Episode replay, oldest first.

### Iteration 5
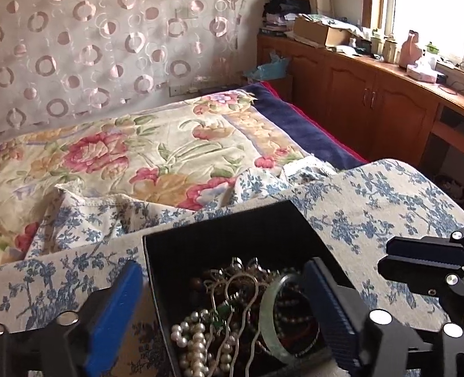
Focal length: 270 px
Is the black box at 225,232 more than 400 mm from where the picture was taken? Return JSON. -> {"answer": false}
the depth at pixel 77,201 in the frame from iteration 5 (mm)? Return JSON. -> {"answer_mm": 684}

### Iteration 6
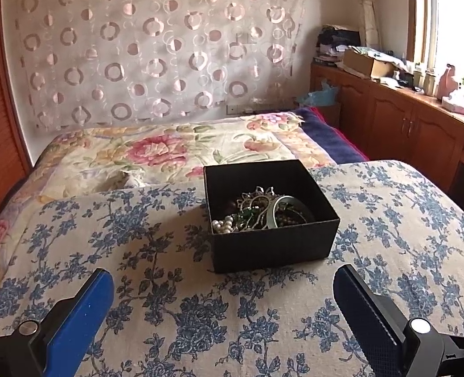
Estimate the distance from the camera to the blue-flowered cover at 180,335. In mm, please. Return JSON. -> {"answer_mm": 213}
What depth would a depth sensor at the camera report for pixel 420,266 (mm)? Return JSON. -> {"answer_mm": 263}
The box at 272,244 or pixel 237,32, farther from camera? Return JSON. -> {"answer": "pixel 237,32"}
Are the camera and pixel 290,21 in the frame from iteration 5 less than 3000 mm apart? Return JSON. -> {"answer": true}
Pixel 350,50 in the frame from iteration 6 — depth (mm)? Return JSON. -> {"answer_mm": 1661}
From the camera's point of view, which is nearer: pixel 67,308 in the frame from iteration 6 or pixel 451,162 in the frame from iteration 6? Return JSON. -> {"answer": "pixel 67,308 in the frame from iteration 6"}
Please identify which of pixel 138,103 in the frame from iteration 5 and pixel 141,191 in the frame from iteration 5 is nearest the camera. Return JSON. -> {"answer": "pixel 141,191 in the frame from iteration 5"}
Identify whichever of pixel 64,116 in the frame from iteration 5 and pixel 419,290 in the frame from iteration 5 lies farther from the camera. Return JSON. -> {"answer": "pixel 64,116 in the frame from iteration 5"}
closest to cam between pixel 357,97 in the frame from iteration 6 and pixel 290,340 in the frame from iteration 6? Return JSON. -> {"answer": "pixel 290,340 in the frame from iteration 6"}
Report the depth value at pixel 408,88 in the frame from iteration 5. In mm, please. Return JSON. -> {"answer_mm": 1063}
